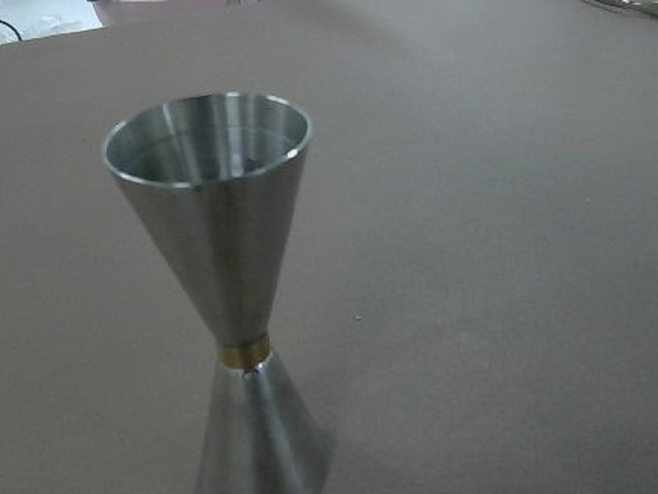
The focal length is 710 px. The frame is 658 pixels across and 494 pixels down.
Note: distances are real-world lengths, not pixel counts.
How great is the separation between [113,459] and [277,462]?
6.3cm

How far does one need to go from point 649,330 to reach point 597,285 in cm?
3.0

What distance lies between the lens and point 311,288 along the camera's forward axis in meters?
0.303

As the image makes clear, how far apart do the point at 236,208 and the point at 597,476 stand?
145 millimetres

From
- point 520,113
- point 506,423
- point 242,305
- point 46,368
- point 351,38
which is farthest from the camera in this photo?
point 351,38

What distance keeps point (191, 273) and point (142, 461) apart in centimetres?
9.7

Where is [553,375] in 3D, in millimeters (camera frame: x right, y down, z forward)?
(80, 46, 253)

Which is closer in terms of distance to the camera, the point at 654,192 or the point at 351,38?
the point at 654,192

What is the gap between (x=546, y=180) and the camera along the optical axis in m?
0.366

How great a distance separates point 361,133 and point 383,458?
239mm

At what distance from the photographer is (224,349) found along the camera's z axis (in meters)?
0.193

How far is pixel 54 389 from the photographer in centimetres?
26.3

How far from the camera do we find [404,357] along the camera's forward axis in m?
0.266

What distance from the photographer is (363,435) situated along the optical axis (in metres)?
0.237

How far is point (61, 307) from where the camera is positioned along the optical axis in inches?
11.94

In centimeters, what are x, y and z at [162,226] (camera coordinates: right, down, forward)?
(-3.6, -0.5, 15.5)

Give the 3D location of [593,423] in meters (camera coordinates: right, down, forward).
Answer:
(0.087, 0.058, 0.235)

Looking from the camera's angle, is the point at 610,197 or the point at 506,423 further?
the point at 610,197

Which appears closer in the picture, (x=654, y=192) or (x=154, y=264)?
(x=154, y=264)

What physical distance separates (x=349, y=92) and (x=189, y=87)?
11.5 cm

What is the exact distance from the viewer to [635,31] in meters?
0.548

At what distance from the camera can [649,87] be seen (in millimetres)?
456

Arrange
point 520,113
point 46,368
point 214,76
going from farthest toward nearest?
point 214,76 > point 520,113 > point 46,368
